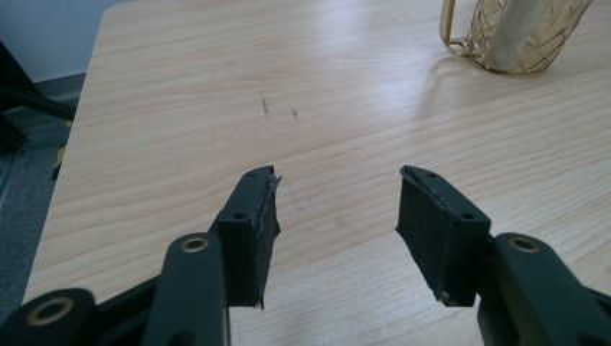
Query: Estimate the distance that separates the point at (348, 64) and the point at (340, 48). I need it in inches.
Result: 1.2 inches
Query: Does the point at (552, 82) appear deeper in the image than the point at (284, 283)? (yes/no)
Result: yes
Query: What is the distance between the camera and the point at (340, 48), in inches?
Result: 11.9 inches
